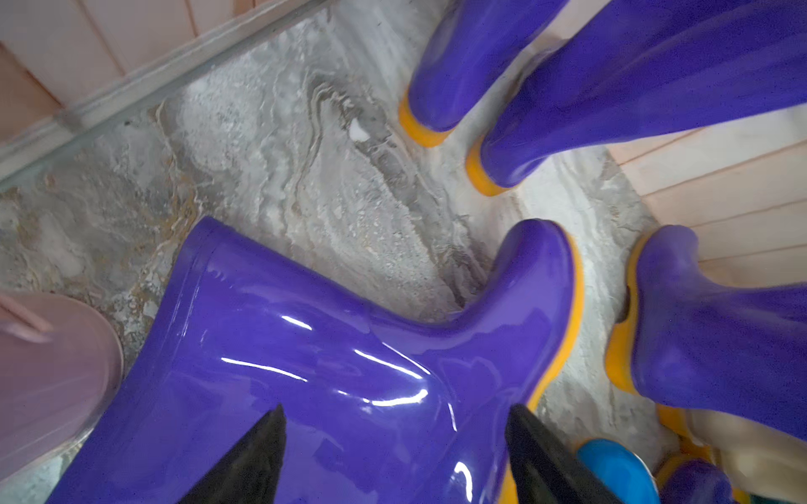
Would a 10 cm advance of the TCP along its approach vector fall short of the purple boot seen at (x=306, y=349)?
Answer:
No.
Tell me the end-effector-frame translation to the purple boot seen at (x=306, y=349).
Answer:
Left by 0.059 m, down by 0.044 m, forward by 0.076 m.
